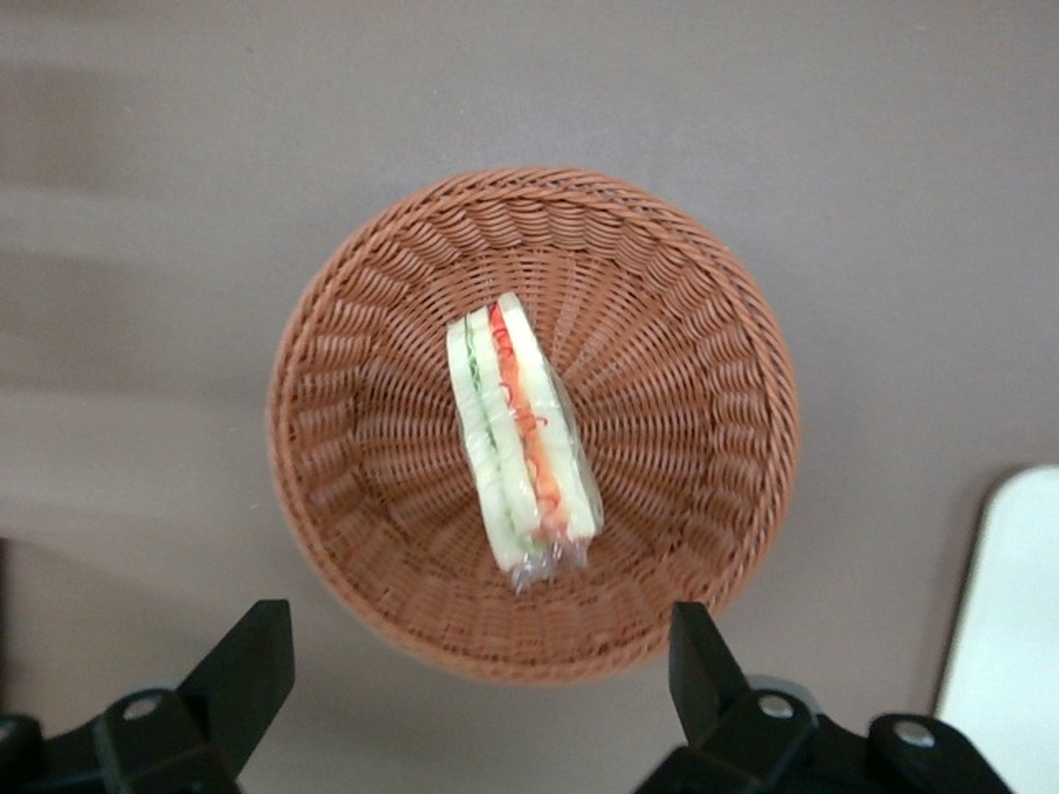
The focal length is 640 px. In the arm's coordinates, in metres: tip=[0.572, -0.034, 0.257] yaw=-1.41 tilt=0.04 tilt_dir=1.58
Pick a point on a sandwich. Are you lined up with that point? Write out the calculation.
Sandwich: at (520, 449)
Going straight down, the gripper lands at: (518, 473)
Gap right in the image: about 0.000 m
Gap up in the image: about 0.008 m
Image right, in the arm's axes = (cos(yaw), sin(yaw)) = (cos(-1.41), sin(-1.41)) = (0.160, -0.987)
Image up, in the arm's axes = (-sin(yaw), cos(yaw)) = (0.987, 0.160)
Move = gap right * image right + gap up * image up = 0.000 * (0.160, -0.987) + 0.008 * (0.987, 0.160) = (0.008, 0.001) m
New position = tip + move = (0.572, -0.034) + (0.008, 0.001) = (0.580, -0.033) m
Distance to move = sqrt(0.008^2 + 0.001^2) = 0.008 m
Lined up (within 0.02 m)? 0.008 < 0.02, so yes
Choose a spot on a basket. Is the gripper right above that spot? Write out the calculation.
Basket: at (356, 414)
Going straight down, the gripper lands at: (518, 473)
Gap right in the image: about -0.108 m
Gap up in the image: about 0.009 m
Image right, in the arm's axes = (cos(yaw), sin(yaw)) = (cos(-1.41), sin(-1.41)) = (0.160, -0.987)
Image up, in the arm's axes = (-sin(yaw), cos(yaw)) = (0.987, 0.160)
Move = gap right * image right + gap up * image up = -0.108 * (0.160, -0.987) + 0.009 * (0.987, 0.160) = (-0.008, 0.108) m
New position = tip + move = (0.572, -0.034) + (-0.008, 0.108) = (0.564, 0.074) m
Distance to move = sqrt((-0.008)^2 + 0.108^2) = 0.108 m
Lined up (within 0.02 m)? 0.108 >= 0.02, so no
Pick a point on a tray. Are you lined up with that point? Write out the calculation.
Tray: at (1008, 631)
Going straight down, the gripper lands at: (518, 473)
Gap right in the image: about 0.314 m
Gap up in the image: about -0.140 m
Image right, in the arm's axes = (cos(yaw), sin(yaw)) = (cos(-1.41), sin(-1.41)) = (0.160, -0.987)
Image up, in the arm's axes = (-sin(yaw), cos(yaw)) = (0.987, 0.160)
Move = gap right * image right + gap up * image up = 0.314 * (0.160, -0.987) + (-0.140) * (0.987, 0.160) = (-0.088, -0.332) m
New position = tip + move = (0.572, -0.034) + (-0.088, -0.332) = (0.484, -0.366) m
Distance to move = sqrt((-0.088)^2 + (-0.332)^2) = 0.343 m
Lined up (within 0.02 m)? 0.343 >= 0.02, so no
